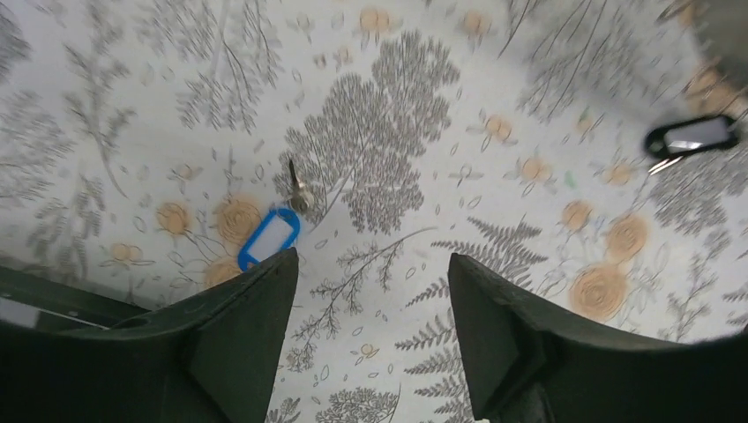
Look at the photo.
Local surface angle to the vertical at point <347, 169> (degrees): 90 deg
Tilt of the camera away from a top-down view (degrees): 9 deg
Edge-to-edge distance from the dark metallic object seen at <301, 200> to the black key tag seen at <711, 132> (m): 0.213 m
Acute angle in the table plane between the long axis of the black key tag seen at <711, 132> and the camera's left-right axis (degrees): 10 deg
